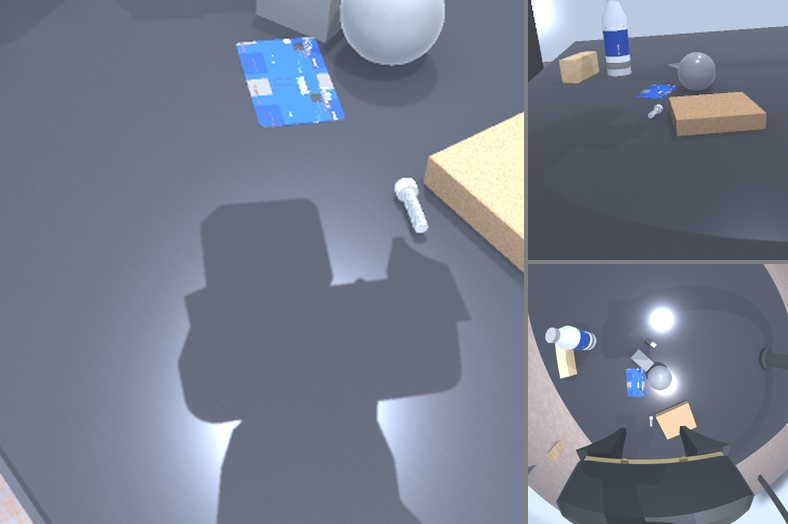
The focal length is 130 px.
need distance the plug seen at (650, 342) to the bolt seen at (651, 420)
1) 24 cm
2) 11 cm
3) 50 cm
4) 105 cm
1

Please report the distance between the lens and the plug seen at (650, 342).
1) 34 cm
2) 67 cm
1

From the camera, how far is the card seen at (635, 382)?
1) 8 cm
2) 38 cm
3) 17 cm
2

